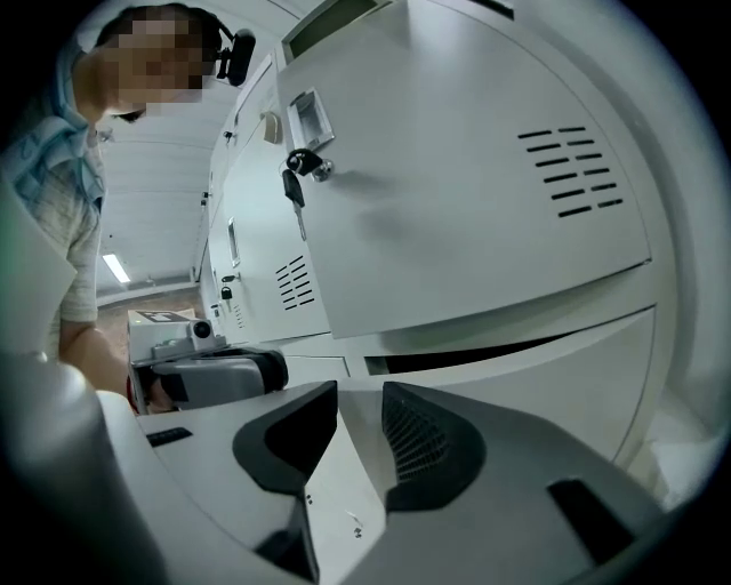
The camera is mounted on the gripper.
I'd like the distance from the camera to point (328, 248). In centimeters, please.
12.9 centimeters

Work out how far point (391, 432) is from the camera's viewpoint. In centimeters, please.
9.0 centimeters

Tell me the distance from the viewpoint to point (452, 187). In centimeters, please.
8.1 centimeters

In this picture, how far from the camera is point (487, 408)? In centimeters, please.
5.7 centimeters

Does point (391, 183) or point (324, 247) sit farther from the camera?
Point (324, 247)

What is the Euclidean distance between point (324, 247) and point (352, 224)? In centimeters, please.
2.9 centimeters

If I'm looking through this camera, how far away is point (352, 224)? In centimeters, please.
11.6 centimeters

